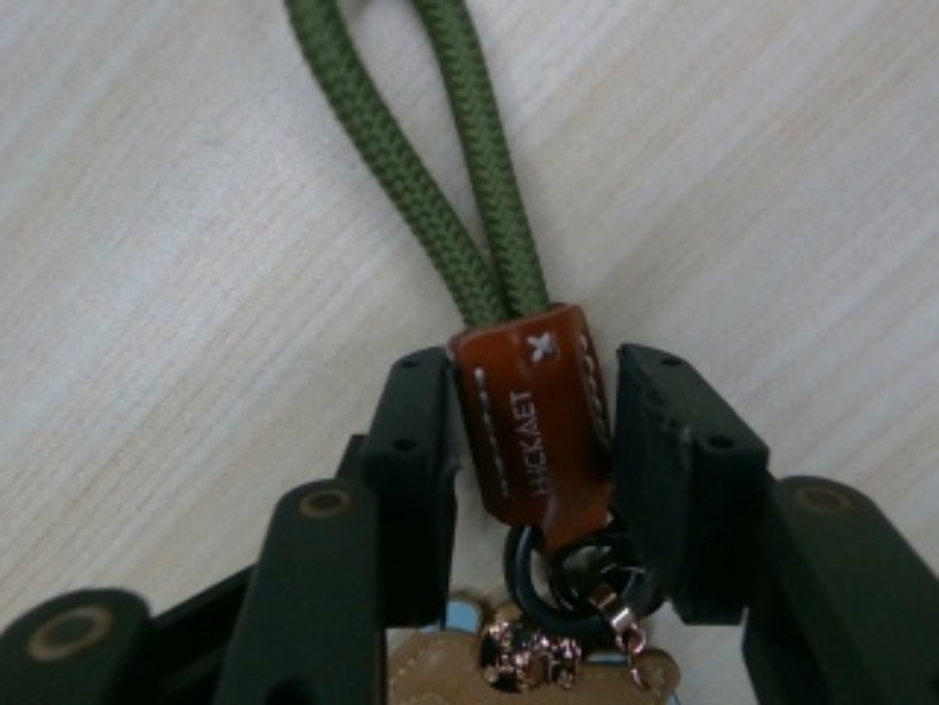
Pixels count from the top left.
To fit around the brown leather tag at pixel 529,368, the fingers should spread two centimetres.
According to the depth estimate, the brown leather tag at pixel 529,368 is nine centimetres from the camera.
